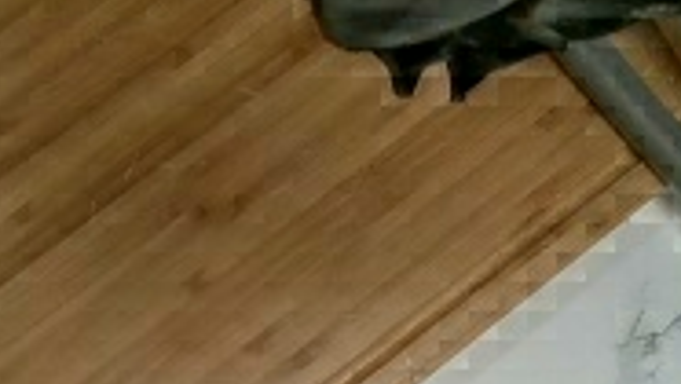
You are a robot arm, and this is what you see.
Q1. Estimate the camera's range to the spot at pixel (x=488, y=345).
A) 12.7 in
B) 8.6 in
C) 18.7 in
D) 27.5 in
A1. C)

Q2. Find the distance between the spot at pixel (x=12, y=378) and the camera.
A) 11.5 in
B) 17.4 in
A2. B)

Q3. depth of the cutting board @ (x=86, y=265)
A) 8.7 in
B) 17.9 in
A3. B)

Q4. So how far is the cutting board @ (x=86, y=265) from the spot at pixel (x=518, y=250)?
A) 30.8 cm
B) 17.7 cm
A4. B)

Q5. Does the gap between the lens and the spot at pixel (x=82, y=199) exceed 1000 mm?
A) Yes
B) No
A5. B)

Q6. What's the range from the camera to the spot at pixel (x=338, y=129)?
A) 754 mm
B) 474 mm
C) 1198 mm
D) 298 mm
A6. B)

